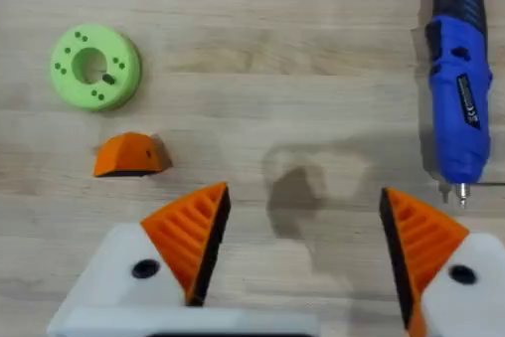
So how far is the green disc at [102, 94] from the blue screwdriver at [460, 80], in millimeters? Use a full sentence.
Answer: The distance of the green disc at [102, 94] from the blue screwdriver at [460, 80] is about 347 millimeters.
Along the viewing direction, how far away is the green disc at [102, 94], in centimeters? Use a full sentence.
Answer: The depth of the green disc at [102, 94] is 37.2 centimeters.
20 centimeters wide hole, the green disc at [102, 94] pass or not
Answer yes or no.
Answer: Yes.
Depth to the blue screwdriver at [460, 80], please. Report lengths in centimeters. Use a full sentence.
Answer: Measured from the camera, the blue screwdriver at [460, 80] is 32.3 centimeters away.
